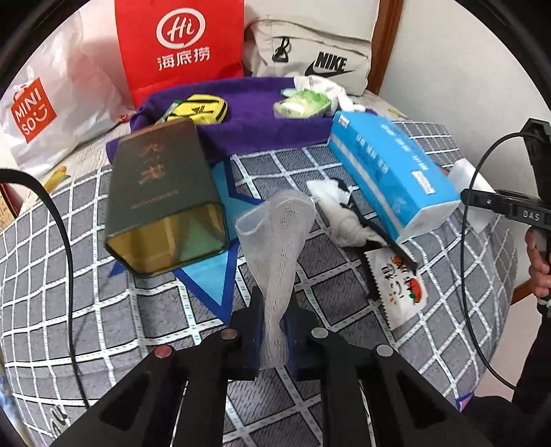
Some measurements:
Checking the dark green tin at (162, 203) against the point at (432, 273), the farther from the camera turns out to be the point at (432, 273).
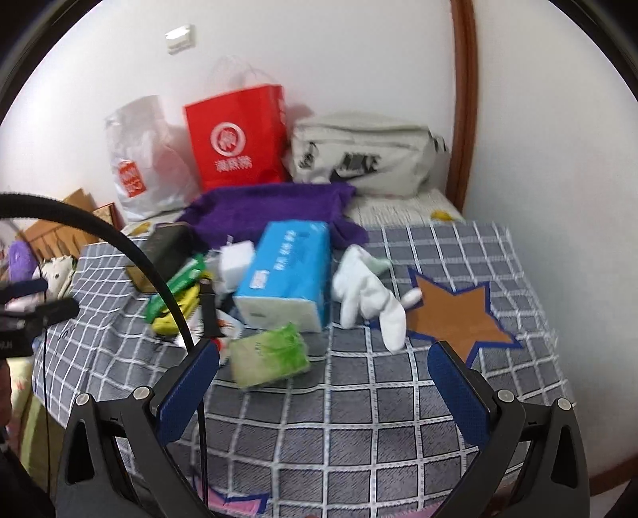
Checking the green tissue pack at (271, 355) against the purple towel at (271, 211), the farther from the camera turns out to be the purple towel.
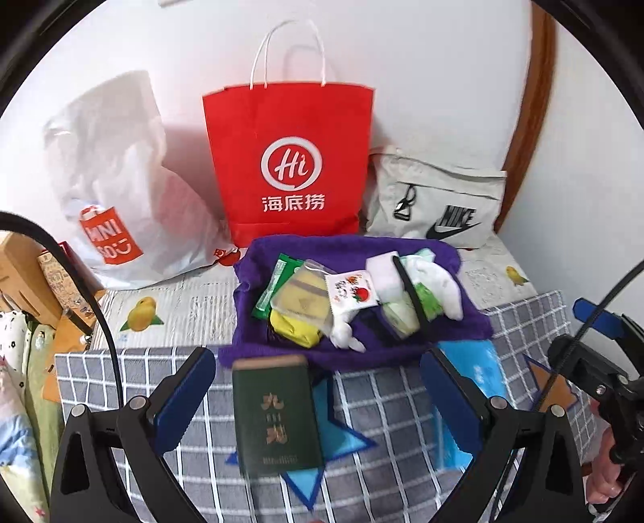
Checking the point at (282, 255) against the grey checked cloth at (387, 402), the farther from the camera turns out to be the point at (282, 255).
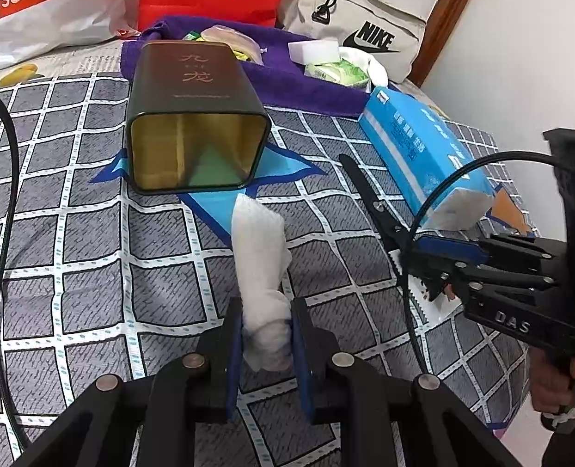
Checking the purple towel at (284, 79) against the dark metal tin at (193, 120), the farther from the camera turns out to be the purple towel.
